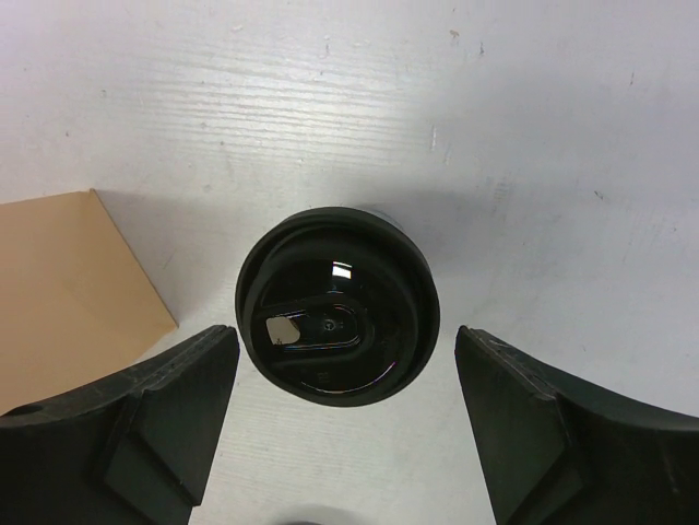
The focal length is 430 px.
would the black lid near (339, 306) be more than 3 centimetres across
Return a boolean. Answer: True
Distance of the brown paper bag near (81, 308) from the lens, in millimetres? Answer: 239 millimetres.
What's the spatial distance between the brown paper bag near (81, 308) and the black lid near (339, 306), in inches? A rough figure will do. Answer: 7 inches.
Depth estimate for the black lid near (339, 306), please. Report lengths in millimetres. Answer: 157 millimetres.
